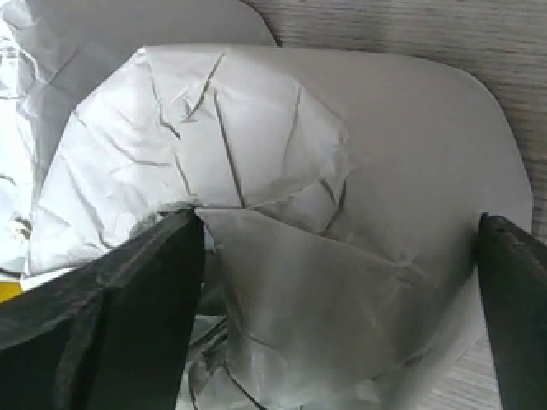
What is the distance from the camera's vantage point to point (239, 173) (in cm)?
12.9

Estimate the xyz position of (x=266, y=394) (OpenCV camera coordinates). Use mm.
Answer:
(-1, 36, 126)

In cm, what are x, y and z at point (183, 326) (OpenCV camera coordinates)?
(-1.8, 2.5, 13.8)

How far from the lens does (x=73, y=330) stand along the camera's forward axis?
3.42 inches

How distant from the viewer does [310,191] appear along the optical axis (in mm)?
125

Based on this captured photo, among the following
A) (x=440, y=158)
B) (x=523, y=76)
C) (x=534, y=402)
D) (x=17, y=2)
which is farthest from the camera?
(x=523, y=76)

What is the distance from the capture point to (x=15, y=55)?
0.557ft

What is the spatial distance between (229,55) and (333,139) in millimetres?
30

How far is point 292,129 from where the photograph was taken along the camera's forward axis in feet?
0.419

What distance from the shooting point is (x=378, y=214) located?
0.413 ft

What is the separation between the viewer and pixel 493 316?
0.434 ft

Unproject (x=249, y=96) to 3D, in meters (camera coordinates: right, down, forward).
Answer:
(-0.005, -0.022, 0.131)

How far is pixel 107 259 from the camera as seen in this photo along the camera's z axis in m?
0.116

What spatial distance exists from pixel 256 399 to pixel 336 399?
15 millimetres

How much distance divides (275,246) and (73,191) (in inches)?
2.10

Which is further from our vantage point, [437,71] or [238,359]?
[437,71]

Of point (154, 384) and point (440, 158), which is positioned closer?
point (154, 384)

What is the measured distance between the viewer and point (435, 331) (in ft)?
0.437

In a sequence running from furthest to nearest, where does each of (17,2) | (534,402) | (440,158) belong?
(17,2), (440,158), (534,402)

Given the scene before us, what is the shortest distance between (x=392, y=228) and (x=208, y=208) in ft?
0.120

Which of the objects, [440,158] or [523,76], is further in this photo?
[523,76]

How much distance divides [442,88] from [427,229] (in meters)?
0.055

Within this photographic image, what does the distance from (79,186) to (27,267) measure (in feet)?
0.088
